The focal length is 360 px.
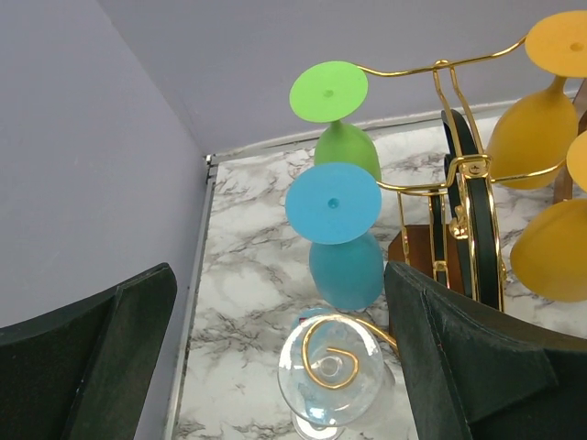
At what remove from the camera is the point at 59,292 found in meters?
0.378

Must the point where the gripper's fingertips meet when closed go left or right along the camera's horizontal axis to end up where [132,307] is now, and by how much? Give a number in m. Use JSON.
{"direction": "left", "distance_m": 0.043}

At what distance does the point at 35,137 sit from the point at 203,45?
303 mm

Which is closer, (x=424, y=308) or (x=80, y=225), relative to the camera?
(x=424, y=308)

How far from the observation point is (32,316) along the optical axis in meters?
0.346

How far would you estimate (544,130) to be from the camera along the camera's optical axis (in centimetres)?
34.8

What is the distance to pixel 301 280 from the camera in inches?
21.72

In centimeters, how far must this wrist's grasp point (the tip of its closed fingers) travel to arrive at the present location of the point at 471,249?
14.6

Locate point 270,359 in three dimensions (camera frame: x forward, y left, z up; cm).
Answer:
(49.9, 3.7, -18.8)

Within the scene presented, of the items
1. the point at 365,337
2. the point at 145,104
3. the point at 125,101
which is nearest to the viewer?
the point at 365,337

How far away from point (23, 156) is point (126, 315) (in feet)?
1.162

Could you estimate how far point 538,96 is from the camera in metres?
0.346

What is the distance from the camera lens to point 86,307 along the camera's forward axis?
0.094 m

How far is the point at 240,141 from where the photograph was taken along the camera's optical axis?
745mm

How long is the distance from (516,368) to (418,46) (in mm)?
616

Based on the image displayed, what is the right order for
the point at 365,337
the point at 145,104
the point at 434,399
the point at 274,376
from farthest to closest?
the point at 145,104 > the point at 274,376 > the point at 365,337 > the point at 434,399

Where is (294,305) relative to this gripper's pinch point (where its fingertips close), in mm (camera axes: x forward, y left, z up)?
(383, -4, -101)

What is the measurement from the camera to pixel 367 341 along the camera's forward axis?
0.774 feet

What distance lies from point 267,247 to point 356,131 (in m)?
0.267

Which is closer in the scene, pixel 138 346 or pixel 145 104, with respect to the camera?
pixel 138 346

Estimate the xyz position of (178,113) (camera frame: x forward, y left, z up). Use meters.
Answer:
(0.682, 0.226, 0.213)

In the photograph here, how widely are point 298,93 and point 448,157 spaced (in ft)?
0.510

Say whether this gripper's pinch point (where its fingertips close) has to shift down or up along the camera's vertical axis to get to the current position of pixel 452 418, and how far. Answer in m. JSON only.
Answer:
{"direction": "down", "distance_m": 0.030}

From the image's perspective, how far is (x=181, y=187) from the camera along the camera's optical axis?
657 mm

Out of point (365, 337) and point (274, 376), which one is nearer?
point (365, 337)

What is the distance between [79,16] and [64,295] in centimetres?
36.1

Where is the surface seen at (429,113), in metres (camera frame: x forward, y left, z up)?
(0.669, -0.248, 0.209)
